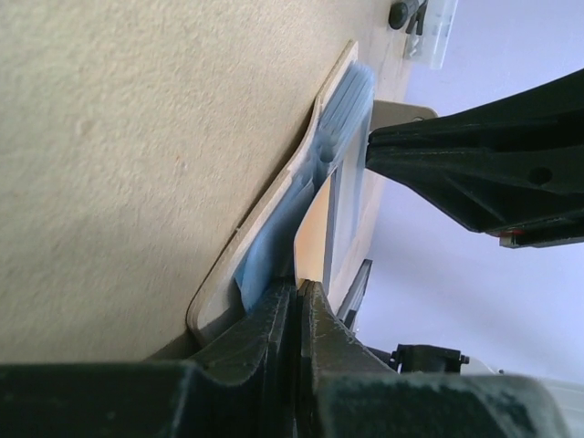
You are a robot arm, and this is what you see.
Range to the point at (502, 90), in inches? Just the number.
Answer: 24.8
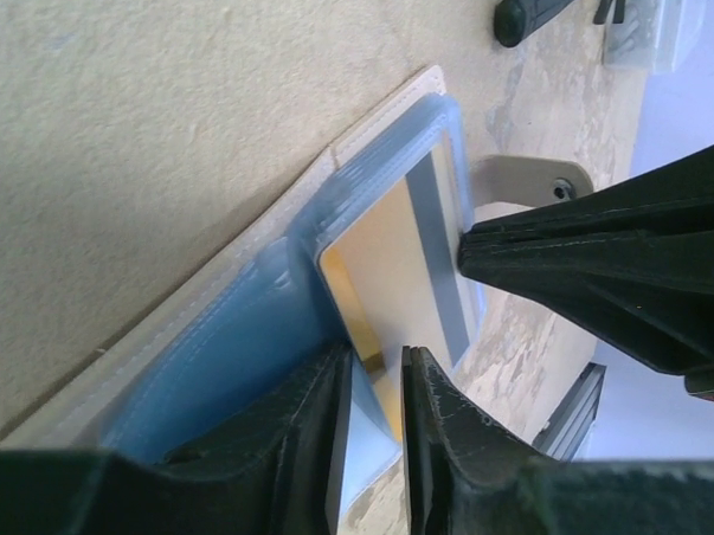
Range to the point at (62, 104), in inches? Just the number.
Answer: 3.4
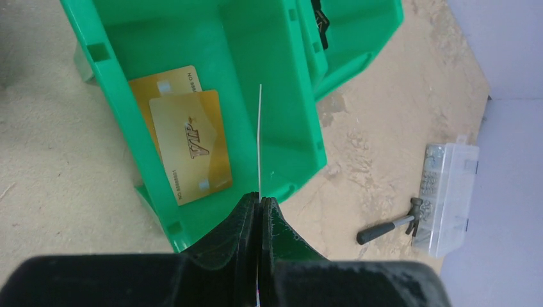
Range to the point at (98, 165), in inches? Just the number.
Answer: 7.4
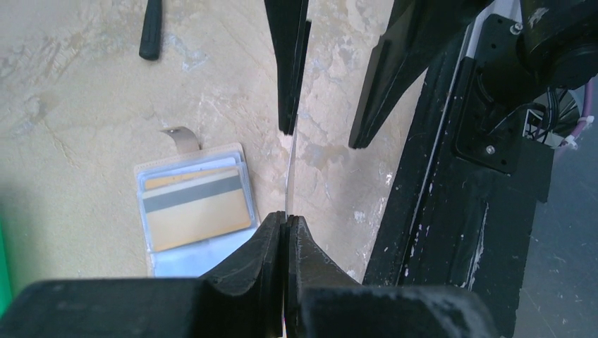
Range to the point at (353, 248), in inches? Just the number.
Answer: 11.6
